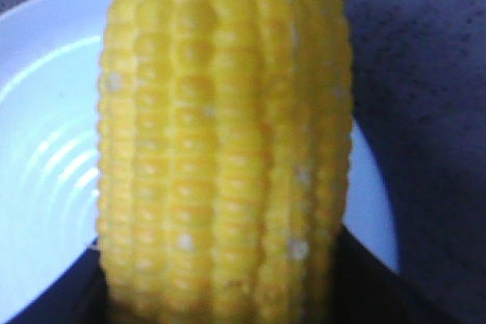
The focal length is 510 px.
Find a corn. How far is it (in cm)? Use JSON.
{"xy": [224, 81], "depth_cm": 8.1}
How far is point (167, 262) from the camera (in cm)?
8.1
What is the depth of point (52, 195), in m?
0.20
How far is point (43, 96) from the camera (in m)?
0.20
